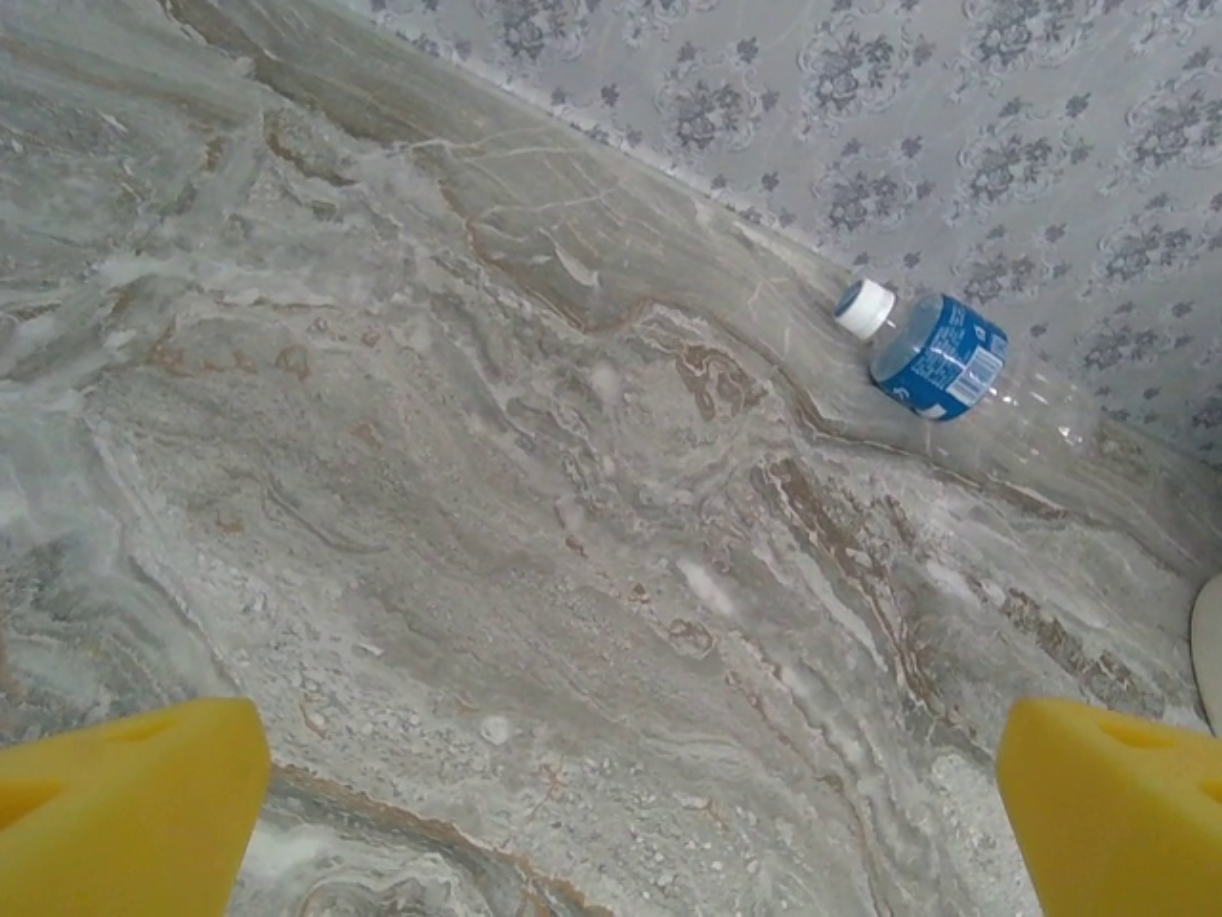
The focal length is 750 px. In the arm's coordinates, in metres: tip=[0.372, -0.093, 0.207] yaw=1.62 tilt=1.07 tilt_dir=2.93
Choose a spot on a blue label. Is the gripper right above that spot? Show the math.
Blue label: pixel (934, 348)
Where the gripper would land: (377, 855)
Gap right in the image ≈ 0.244 m
Gap up in the image ≈ 0.250 m
Image right, in the arm's axes = (cos(yaw), sin(yaw)) = (cos(1.62), sin(1.62)) = (-0.049, 0.999)
Image up, in the arm's axes = (-sin(yaw), cos(yaw)) = (-0.999, -0.049)
Move = gap right · image right + gap up · image up = 0.244 · (-0.049, 0.999) + 0.250 · (-0.999, -0.049) = (-0.262, 0.232) m
Goal = tip + move = (0.372, -0.093) + (-0.262, 0.232) = (0.110, 0.139) m
Length of the move = √((-0.262)² + 0.232²) = 0.350 m
Lined up (within 0.02 m)? 0.350 ≥ 0.02, so no
